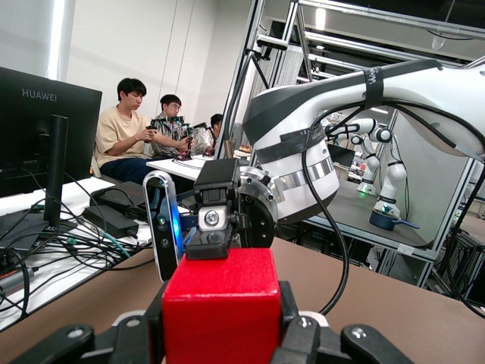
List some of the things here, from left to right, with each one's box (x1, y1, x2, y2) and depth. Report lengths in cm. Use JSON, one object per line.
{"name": "black computer monitor", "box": [0, 67, 102, 197], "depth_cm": 75.7}
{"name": "black power adapter", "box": [83, 205, 139, 239], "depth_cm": 94.5}
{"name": "blue pan", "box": [369, 209, 420, 231], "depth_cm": 199.8}

